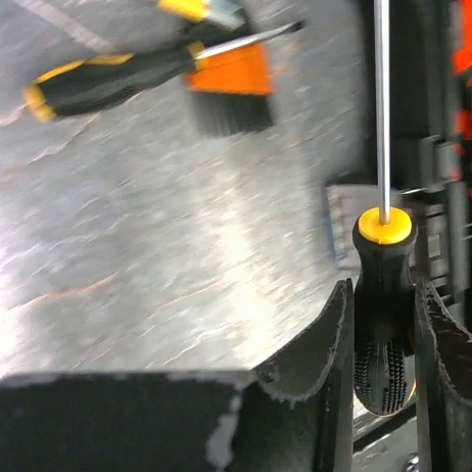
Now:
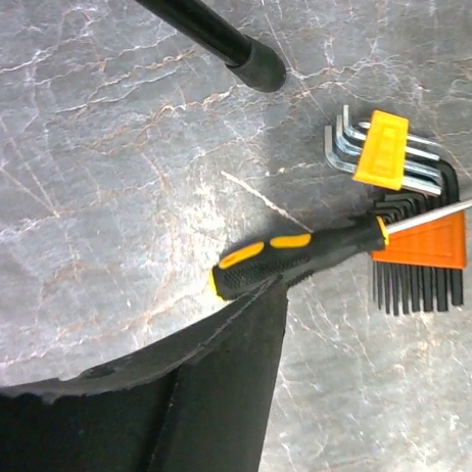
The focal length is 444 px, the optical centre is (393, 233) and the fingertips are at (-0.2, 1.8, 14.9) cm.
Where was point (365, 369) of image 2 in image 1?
[200, 196]
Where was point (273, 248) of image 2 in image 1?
[93, 64]
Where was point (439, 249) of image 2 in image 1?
[247, 80]
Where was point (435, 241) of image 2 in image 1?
[243, 72]
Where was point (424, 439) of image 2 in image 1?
[263, 258]
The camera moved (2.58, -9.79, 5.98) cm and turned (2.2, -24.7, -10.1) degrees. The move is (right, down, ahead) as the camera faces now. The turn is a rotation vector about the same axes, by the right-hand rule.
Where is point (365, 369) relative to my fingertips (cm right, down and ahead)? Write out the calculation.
In image 1: (200, 196)
Lens distortion: small
With the camera's turn undone = (200, 196) rotated by (-2.2, 24.7, 10.1) degrees = (409, 201)
Disparity in y = 201 - 369 = -168 px
Pixels from centre = 201 - 233 = -32 px
Depth = (focal length * move down - pixels from centre * move ahead) / disparity = (444 * (-9.79) - (-32) * 5.98) / (-168) = (-4346.76 - (-191.36)) / (-168) = -4155.4 / (-168) = 24.7 cm
Right of the camera = (x - centre x) * depth / focal length = (365 - 393) * 24.7 / 444 = -1.6 cm
Down from the camera = (y - centre y) * depth / focal length = (369 - 233) * 24.7 / 444 = 7.6 cm
From the fingertips = (right, down, depth) - fingertips = (-1.6, 7.6, 24.7) - (-0.2, 1.8, 14.9) = (-1.4, 5.8, 9.8) cm
Between the fingers? no
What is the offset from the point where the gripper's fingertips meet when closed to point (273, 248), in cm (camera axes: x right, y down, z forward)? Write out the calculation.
In image 1: (93, 64)
Lens distortion: small
With the camera's turn undone = (93, 64) rotated by (-2.2, 24.7, 10.1) degrees = (347, 80)
Disparity in y = 80 - 248 = -168 px
Pixels from centre = 80 - 233 = -153 px
Depth = (focal length * move down - pixels from centre * move ahead) / disparity = (444 * (-9.79) - (-153) * 5.98) / (-168) = (-4346.76 - (-914.94)) / (-168) = -3431.82 / (-168) = 20.4 cm
Right of the camera = (x - centre x) * depth / focal length = (273 - 393) * 20.4 / 444 = -5.5 cm
Down from the camera = (y - centre y) * depth / focal length = (248 - 233) * 20.4 / 444 = 0.7 cm
From the fingertips = (right, down, depth) - fingertips = (-5.5, 0.7, 20.4) - (-0.2, 1.8, 14.9) = (-5.3, -1.1, 5.5) cm
Between the fingers? no
